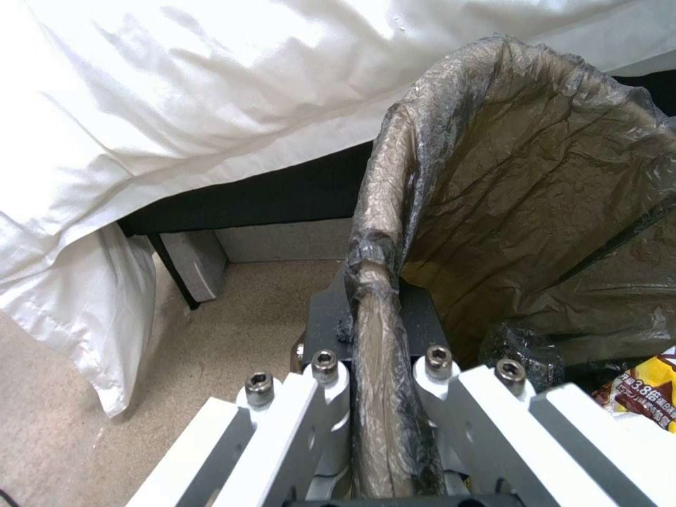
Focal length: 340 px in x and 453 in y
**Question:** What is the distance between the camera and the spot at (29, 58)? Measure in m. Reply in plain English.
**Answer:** The camera sees the spot at (29, 58) at a depth of 0.417 meters.

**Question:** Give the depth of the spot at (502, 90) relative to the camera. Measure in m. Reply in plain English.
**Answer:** The depth of the spot at (502, 90) is 0.153 meters.

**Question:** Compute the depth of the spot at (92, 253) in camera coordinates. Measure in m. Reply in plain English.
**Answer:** Relative to the camera, the spot at (92, 253) sits at a depth of 0.547 meters.

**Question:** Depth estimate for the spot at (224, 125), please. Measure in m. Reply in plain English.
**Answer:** The estimated depth of the spot at (224, 125) from the camera is 0.423 meters.

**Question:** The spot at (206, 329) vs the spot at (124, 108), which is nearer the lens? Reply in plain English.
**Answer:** In the comparison between the spot at (206, 329) and the spot at (124, 108), the closer to the camera is the spot at (124, 108).

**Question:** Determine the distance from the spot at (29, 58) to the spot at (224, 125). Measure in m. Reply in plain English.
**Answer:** In the real scene, the spot at (29, 58) and the spot at (224, 125) are separated by 0.246 meters, point to point.

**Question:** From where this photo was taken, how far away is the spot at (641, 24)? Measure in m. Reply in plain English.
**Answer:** Measured from the camera, the spot at (641, 24) is 0.313 meters away.

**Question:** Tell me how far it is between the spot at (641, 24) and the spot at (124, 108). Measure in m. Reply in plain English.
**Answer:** Measured point to point, the spot at (641, 24) and the spot at (124, 108) are 0.560 meters apart.

